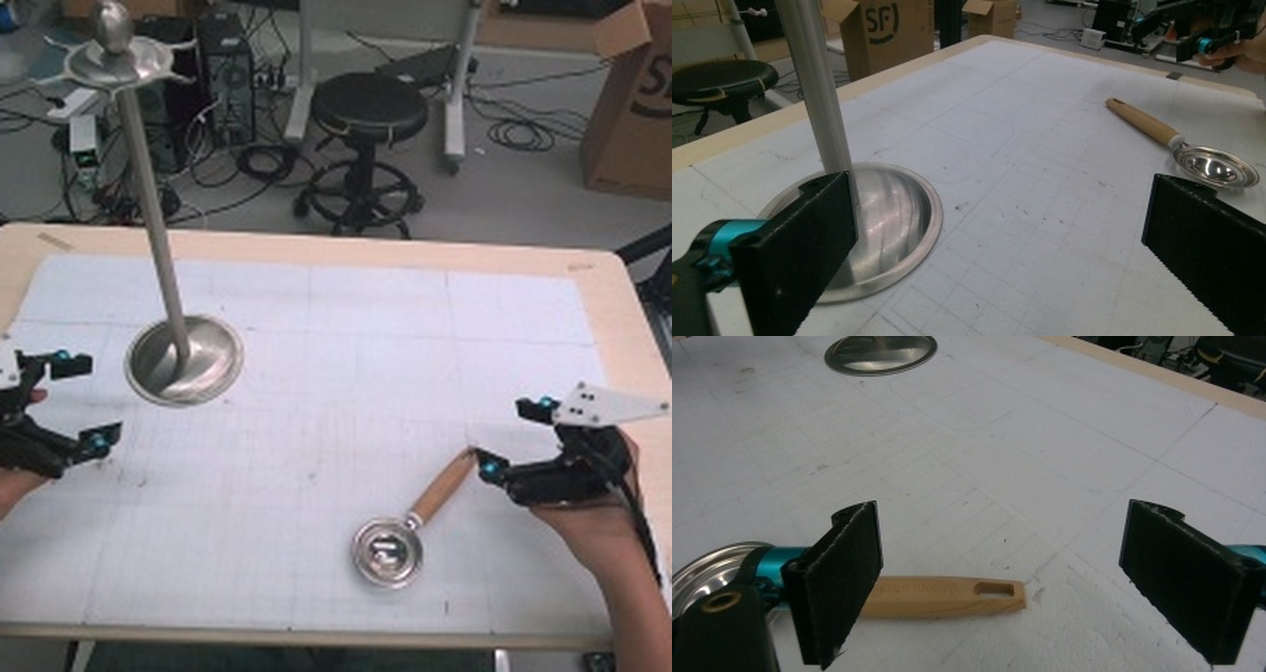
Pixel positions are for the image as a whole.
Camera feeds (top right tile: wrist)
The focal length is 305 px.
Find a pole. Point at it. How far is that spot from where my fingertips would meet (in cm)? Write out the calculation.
Where the fingertips would meet: pixel (995, 188), depth ≈ 11.4 cm
Pole: pixel (815, 84), depth ≈ 17.7 cm
Forward = object depth − fingertip depth = 17.7 − 11.4 = 6.3 cm
Right of the fingertips ≈ -9.9 cm
Down from the fingertips ≈ -5.6 cm
Total distance = √(forward² + right² + down²) = √(6.3² + (-9.9)² + (-5.6)²) = 13.0 cm
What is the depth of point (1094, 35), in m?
2.942
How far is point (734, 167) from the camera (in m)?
0.295
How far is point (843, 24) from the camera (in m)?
1.749
